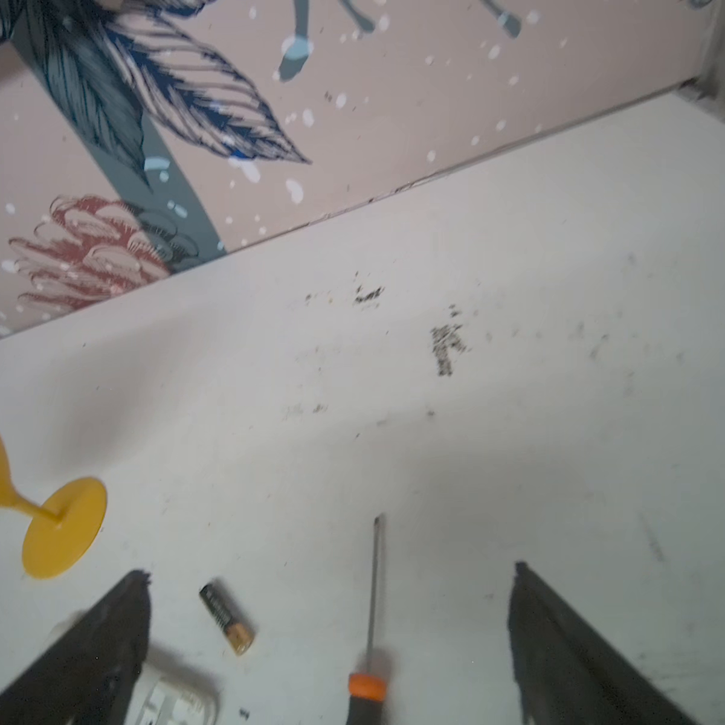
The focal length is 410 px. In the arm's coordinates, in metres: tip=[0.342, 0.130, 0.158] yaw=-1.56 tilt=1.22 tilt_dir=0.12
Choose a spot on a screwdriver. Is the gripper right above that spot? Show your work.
Screwdriver: pixel (367, 688)
Where the gripper would land: (420, 673)
Offset right in the picture ≈ -0.026 m
Offset up in the picture ≈ -0.005 m
Picture right, in the arm's axes = (cos(yaw), sin(yaw)) = (cos(-1.56), sin(-1.56)) = (0.011, -1.000)
Picture up, in the arm's axes = (-sin(yaw), cos(yaw)) = (1.000, 0.011)
Move = offset right * picture right + offset up * picture up = -0.026 * (0.011, -1.000) + (-0.005) * (1.000, 0.011) = (-0.005, 0.026) m
Target = tip + move = (0.342, 0.130) + (-0.005, 0.026) = (0.337, 0.156) m
Length of the move = sqrt((-0.005)^2 + 0.026^2) = 0.026 m
Lined up (within 0.02 m)? 0.026 >= 0.02, so no
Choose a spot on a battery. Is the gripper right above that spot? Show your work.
Battery: pixel (218, 608)
Where the gripper would land: (420, 673)
Offset right in the picture ≈ -0.113 m
Offset up in the picture ≈ 0.033 m
Picture right, in the arm's axes = (cos(yaw), sin(yaw)) = (cos(-1.56), sin(-1.56)) = (0.011, -1.000)
Picture up, in the arm's axes = (-sin(yaw), cos(yaw)) = (1.000, 0.011)
Move = offset right * picture right + offset up * picture up = -0.113 * (0.011, -1.000) + 0.033 * (1.000, 0.011) = (0.032, 0.113) m
Target = tip + move = (0.342, 0.130) + (0.032, 0.113) = (0.374, 0.243) m
Length of the move = sqrt(0.032^2 + 0.113^2) = 0.117 m
Lined up (within 0.02 m)? 0.117 >= 0.02, so no
